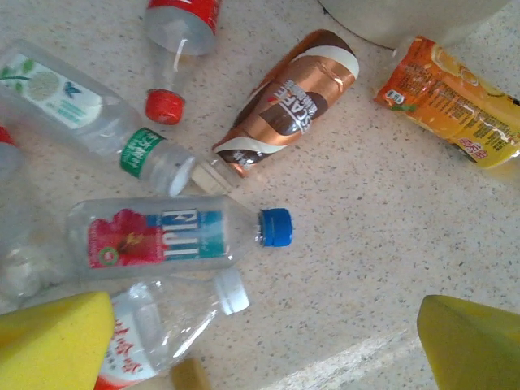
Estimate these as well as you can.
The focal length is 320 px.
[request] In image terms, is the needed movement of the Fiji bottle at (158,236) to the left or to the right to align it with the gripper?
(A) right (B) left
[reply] A
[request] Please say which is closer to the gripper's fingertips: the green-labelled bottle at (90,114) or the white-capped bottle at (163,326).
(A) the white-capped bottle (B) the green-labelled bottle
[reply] A
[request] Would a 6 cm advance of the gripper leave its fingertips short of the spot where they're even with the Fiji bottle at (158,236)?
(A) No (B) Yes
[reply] B
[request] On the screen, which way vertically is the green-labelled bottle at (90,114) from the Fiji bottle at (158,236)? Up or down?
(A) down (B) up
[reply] B
